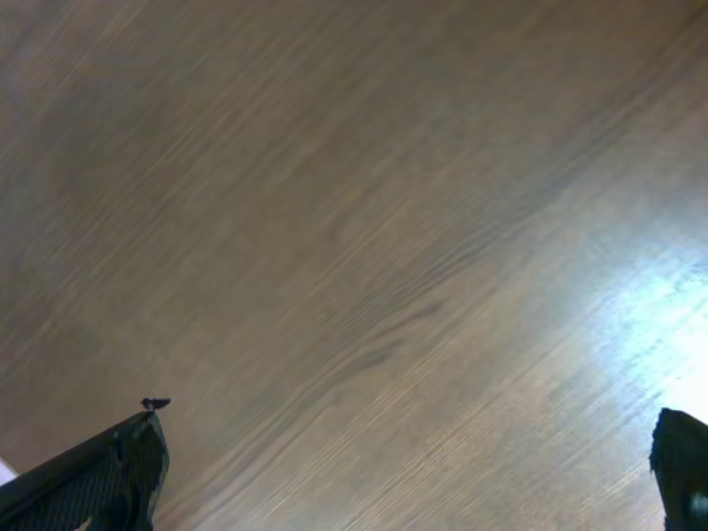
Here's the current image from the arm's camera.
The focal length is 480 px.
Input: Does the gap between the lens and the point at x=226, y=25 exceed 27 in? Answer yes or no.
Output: No.
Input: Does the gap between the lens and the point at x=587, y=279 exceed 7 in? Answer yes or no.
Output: Yes.
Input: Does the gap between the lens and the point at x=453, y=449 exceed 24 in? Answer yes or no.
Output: No.
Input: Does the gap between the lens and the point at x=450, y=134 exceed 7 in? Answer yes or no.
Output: Yes.
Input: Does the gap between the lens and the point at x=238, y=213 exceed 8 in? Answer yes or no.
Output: Yes.
